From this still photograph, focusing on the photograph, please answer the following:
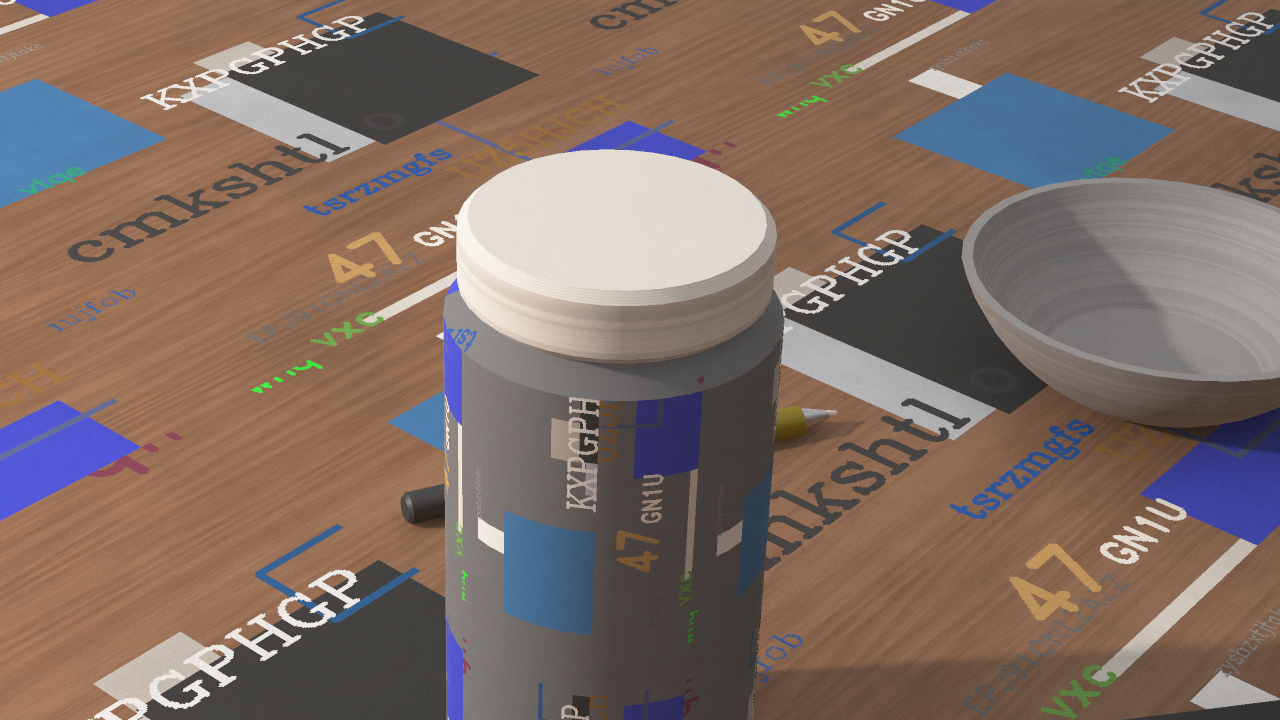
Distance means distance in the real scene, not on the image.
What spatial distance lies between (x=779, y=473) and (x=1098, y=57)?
301mm

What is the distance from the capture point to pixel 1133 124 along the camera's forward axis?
79.5 cm

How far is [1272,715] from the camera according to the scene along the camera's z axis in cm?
51.8

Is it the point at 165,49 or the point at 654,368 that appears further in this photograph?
the point at 165,49

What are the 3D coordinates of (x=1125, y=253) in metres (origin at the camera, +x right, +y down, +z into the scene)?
(0.141, -0.031, 0.684)

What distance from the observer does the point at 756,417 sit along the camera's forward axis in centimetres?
43.6

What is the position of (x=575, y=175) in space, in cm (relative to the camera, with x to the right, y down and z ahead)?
(-1.2, -3.5, 44.7)

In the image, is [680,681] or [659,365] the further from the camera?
[680,681]

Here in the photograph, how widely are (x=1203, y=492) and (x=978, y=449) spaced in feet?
0.193

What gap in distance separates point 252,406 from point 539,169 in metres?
0.201

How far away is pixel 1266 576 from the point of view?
57.6 cm

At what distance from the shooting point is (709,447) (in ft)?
1.407

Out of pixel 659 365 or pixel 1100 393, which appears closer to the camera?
pixel 659 365

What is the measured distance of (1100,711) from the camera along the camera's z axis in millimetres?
530

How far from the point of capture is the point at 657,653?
0.449 meters

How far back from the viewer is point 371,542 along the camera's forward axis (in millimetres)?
575

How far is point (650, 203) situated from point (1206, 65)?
0.454m
